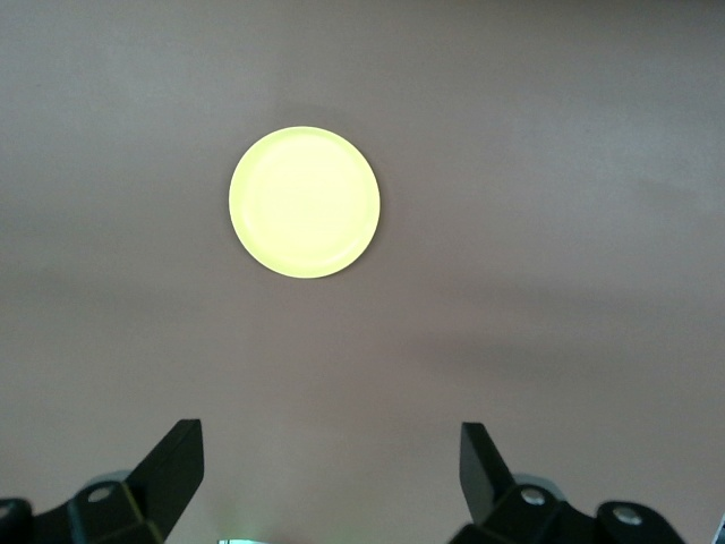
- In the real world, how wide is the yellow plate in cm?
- That'd be about 18.6 centimeters.
